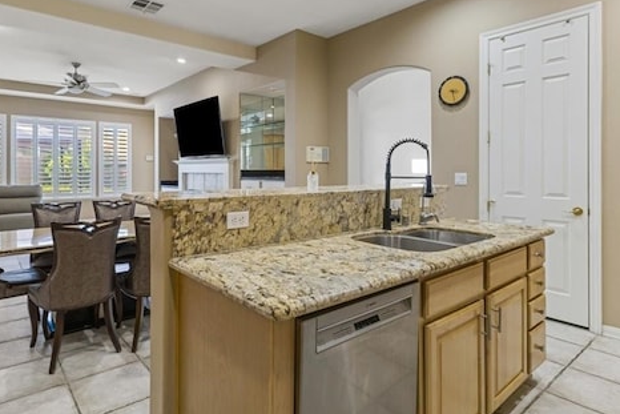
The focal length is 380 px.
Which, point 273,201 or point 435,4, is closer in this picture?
point 273,201

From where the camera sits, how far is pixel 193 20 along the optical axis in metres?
4.19

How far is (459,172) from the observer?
3869 millimetres

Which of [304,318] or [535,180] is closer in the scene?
[304,318]

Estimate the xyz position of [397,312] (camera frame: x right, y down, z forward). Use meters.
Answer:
(0.28, 0.35, 1.35)

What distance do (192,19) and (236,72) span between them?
1.54 meters

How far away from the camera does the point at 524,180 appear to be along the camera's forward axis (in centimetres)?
350

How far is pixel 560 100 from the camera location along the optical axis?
3.27 meters

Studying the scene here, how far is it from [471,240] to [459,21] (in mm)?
2531

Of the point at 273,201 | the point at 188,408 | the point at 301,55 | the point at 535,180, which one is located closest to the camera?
the point at 188,408

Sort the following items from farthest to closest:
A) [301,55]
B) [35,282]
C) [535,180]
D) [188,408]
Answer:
[301,55], [535,180], [35,282], [188,408]

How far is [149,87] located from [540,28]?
6.57 metres

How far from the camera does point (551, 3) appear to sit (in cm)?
327

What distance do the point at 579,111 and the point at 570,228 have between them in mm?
918

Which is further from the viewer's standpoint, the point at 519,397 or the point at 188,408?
the point at 519,397

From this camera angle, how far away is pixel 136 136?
8602 mm

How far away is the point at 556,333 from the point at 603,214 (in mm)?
965

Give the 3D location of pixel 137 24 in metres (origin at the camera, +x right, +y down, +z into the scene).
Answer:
(-1.96, -2.07, 4.02)

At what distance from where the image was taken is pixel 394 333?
1344 mm

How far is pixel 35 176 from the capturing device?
7194 mm

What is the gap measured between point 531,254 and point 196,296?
1.84m

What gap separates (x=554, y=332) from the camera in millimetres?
3260

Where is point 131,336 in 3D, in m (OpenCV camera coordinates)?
(-1.39, 1.00, 2.84)
